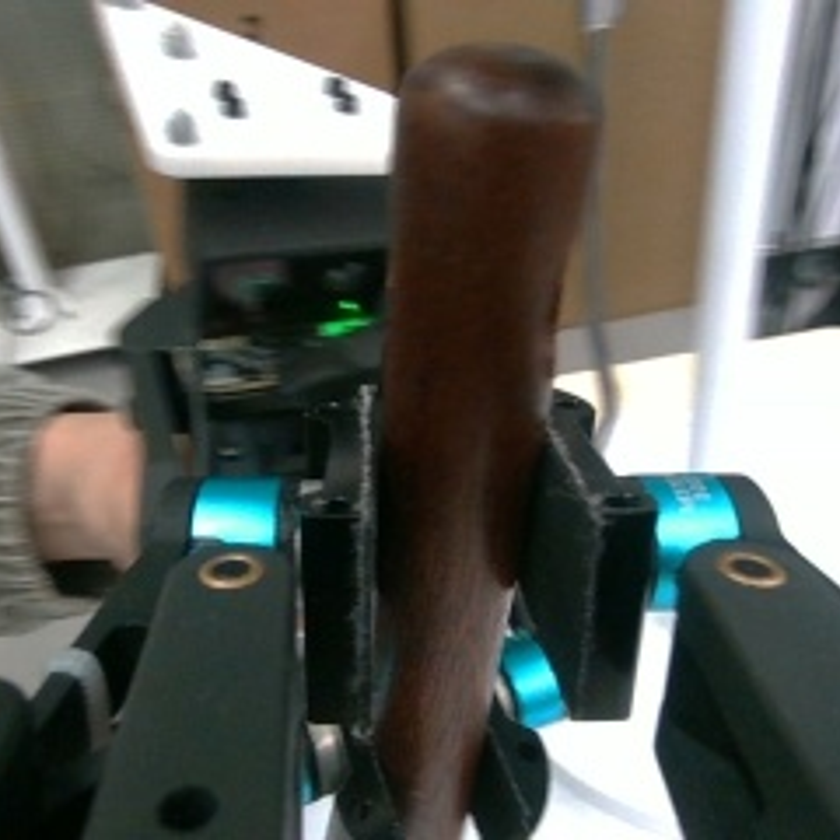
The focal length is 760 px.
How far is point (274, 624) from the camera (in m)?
0.060
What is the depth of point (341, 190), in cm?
15.2
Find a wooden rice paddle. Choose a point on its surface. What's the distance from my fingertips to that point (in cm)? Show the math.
Where the fingertips would meet: pixel (423, 462), depth ≈ 11.2 cm
Wooden rice paddle: pixel (502, 113), depth ≈ 6.4 cm
Forward = object depth − fingertip depth = 6.4 − 11.2 = -4.8 cm
Right of the fingertips ≈ 0.3 cm
Down from the fingertips ≈ -3.2 cm
Distance = √(forward² + right² + down²) = √((-4.8)² + 0.3² + (-3.2)²) = 5.8 cm
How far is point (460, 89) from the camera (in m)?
0.064
